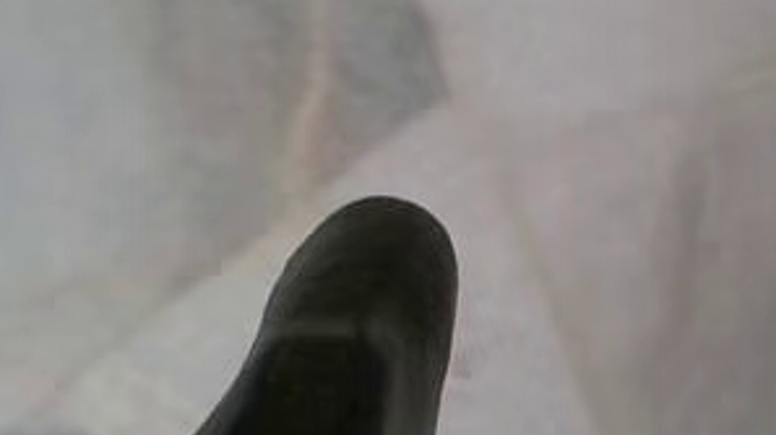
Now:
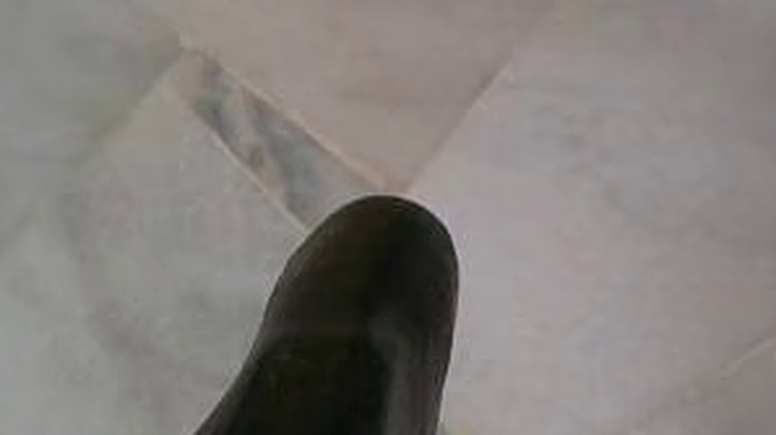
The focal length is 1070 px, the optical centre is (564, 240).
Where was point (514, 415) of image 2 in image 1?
[515, 79]
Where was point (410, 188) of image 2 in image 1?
out of view
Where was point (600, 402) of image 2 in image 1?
[602, 87]
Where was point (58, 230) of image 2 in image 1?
out of view
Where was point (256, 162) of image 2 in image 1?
out of view
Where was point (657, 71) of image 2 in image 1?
out of view
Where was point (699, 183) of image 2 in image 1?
out of view
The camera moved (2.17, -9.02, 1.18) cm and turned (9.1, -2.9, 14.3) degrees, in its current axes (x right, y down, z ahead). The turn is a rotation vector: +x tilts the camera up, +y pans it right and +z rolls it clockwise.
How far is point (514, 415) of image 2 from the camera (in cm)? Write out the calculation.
Same point in image 1: (515, 79)
Lens distortion: small
With the camera's turn undone = (515, 79) rotated by (-9.1, 2.9, -14.3) degrees = (552, 259)
Parallax in y = 259 - 415 = -156 px
Pixels from centre = 259 - 240 = 19 px
Depth = (focal length * move down - pixels from centre * move ahead) / parallax = (1070 * (-9.02) - 19 * 1.18) / (-156) = (-9651.4 - 22.42) / (-156) = -9673.82 / (-156) = 62.0 cm
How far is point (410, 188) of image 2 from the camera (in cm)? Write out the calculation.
Same point in image 1: out of view, so can't triangulate
Estimated depth: about 66.8 cm
